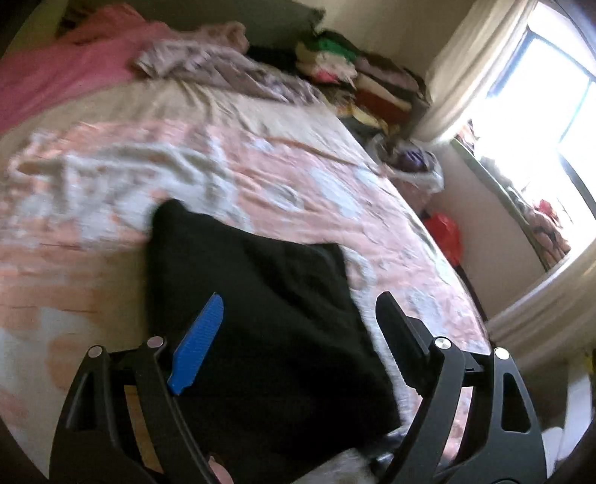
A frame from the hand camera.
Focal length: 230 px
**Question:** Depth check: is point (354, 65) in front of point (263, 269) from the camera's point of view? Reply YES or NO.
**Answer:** NO

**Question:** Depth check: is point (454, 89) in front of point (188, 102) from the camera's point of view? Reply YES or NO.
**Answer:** NO

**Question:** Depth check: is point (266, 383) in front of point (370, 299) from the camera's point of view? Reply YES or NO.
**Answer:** YES

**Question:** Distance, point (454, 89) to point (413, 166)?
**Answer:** 0.751 m

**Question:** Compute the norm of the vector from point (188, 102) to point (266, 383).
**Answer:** 0.609 m

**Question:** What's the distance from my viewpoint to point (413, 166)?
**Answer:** 1.261 m

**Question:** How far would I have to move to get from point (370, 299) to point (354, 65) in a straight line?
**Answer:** 1.596 m

